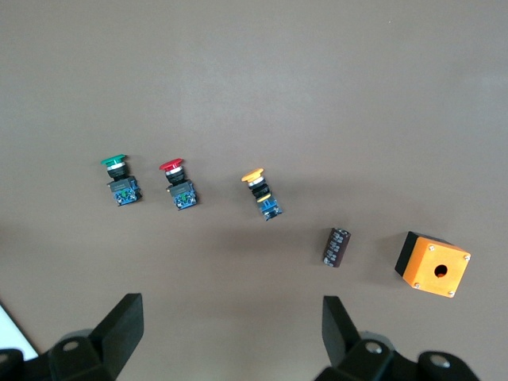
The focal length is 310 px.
Tell me whether the hand should shift up or down, as the wrist camera sees it, to point at the red-capped button.
Answer:
up
Where is the red-capped button left-right relative to the gripper fingers, and how far, in centimetres?
Answer:
11.5 left
With 20 cm more along my pointing direction, would I still be short of the red-capped button? True or false?
Answer:
true
